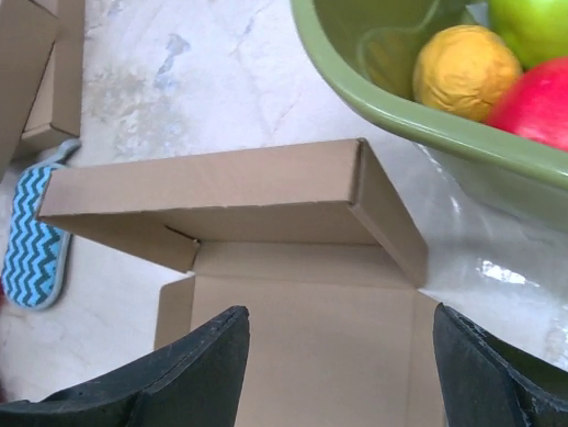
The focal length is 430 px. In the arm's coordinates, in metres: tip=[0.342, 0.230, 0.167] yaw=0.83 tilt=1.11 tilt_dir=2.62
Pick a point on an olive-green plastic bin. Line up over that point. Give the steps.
Olive-green plastic bin: pixel (362, 38)
Where the gripper would land: (433, 329)
Offset right in the image ≈ 0.001 m
Offset up in the image ≈ 0.122 m
Image right, in the arm's axes = (cos(yaw), sin(yaw)) = (cos(0.83), sin(0.83)) = (0.675, 0.738)
Image up, in the arm's axes = (-sin(yaw), cos(yaw)) = (-0.738, 0.675)
Move = offset right × image right + offset up × image up = 0.001 × (0.675, 0.738) + 0.122 × (-0.738, 0.675) = (-0.089, 0.083) m
New position = tip + move = (0.342, 0.230) + (-0.089, 0.083) = (0.253, 0.313) m
Length of the move = √((-0.089)² + 0.083²) = 0.122 m
Lined up before the move (within 0.02 m)? 0.122 ≥ 0.02, so no
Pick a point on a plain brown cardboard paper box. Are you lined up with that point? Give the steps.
Plain brown cardboard paper box: pixel (310, 242)
Where the gripper would land: (433, 329)
Offset right in the image ≈ -0.088 m
Offset up in the image ≈ 0.065 m
Image right, in the arm's axes = (cos(yaw), sin(yaw)) = (cos(0.83), sin(0.83)) = (0.675, 0.738)
Image up, in the arm's axes = (-sin(yaw), cos(yaw)) = (-0.738, 0.675)
Move = offset right × image right + offset up × image up = -0.088 × (0.675, 0.738) + 0.065 × (-0.738, 0.675) = (-0.107, -0.021) m
New position = tip + move = (0.342, 0.230) + (-0.107, -0.021) = (0.235, 0.209) m
Length of the move = √((-0.107)² + (-0.021)²) = 0.109 m
Lined up (within 0.02 m)? 0.109 ≥ 0.02, so no
